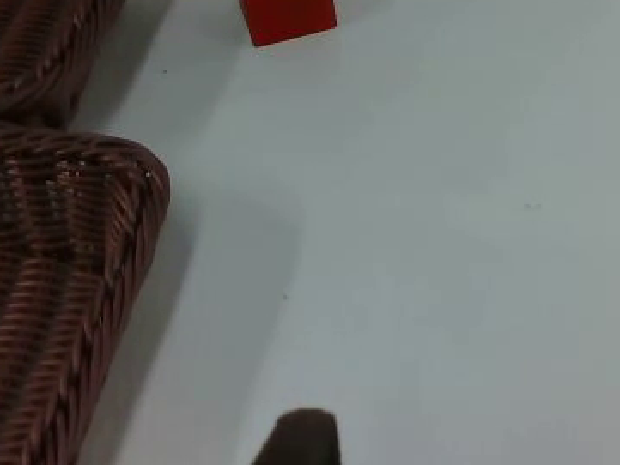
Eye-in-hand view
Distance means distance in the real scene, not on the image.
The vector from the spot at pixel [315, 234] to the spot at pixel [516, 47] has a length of 161 millimeters.
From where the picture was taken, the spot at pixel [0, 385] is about 453 millimeters away.
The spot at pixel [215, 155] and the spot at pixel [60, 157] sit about 95 millimeters from each other.
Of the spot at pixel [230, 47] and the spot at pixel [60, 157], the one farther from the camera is the spot at pixel [230, 47].
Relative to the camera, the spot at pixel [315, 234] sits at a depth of 495 millimeters.
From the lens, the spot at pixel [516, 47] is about 556 millimeters away.
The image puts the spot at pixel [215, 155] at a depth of 537 millimeters.
